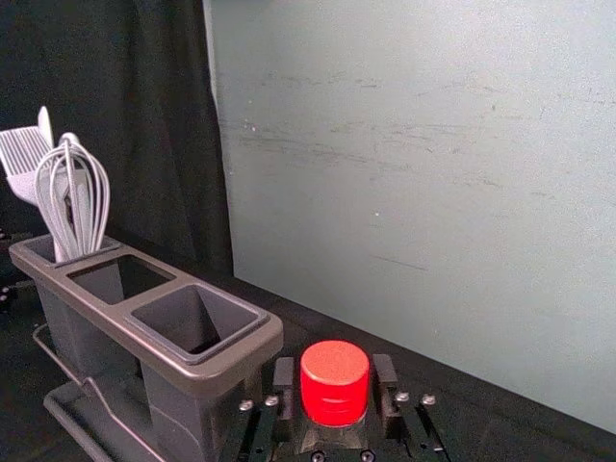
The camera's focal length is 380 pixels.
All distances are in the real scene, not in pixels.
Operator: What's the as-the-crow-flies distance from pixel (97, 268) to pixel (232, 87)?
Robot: ~69.2 cm
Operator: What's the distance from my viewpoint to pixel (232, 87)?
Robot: ~85.6 cm
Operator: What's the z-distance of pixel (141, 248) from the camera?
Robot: ~67.2 cm
